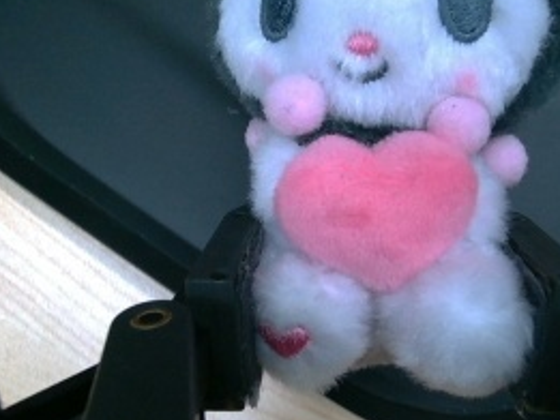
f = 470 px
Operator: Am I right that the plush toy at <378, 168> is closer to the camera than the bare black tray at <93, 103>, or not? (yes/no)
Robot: yes
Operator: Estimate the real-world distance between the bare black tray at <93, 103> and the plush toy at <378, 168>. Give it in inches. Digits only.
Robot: 5.8
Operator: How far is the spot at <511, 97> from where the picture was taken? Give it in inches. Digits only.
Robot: 2.5
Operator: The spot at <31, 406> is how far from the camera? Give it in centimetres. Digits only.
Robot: 6.7
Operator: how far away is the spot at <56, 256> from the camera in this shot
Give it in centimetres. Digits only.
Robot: 17.8
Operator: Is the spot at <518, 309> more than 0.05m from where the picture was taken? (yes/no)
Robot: yes
